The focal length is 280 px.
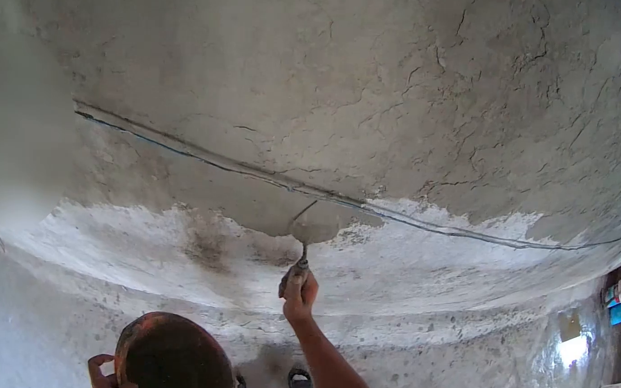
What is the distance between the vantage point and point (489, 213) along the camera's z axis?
461mm

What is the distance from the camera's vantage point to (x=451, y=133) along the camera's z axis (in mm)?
315

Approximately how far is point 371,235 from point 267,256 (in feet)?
0.84

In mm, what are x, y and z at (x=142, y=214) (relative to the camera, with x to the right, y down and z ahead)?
(-357, 46, 512)

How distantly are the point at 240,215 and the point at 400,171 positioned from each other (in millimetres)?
285

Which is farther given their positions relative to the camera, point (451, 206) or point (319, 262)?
point (319, 262)

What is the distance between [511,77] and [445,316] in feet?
4.99

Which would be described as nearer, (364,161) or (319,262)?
(364,161)

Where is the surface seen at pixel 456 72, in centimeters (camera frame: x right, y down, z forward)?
(15.8, -12.5, 24.3)

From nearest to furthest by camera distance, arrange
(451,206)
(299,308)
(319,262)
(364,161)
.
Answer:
(364,161) < (451,206) < (299,308) < (319,262)

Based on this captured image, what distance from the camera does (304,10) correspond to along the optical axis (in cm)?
20.4

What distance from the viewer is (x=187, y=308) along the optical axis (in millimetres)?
1238

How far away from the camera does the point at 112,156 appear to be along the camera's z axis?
361mm

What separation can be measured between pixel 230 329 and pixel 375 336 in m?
0.77

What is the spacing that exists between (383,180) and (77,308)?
1717 mm

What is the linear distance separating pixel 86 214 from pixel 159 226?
230 millimetres

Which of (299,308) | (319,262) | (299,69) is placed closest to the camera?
(299,69)

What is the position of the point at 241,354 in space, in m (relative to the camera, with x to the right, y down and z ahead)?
(-0.341, 0.851, 1.252)

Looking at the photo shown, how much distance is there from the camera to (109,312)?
115.3 centimetres

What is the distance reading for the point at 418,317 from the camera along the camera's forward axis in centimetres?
137.4

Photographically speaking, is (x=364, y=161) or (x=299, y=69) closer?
(x=299, y=69)

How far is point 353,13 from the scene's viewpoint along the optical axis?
0.20 meters

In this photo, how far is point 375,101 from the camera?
0.941 feet
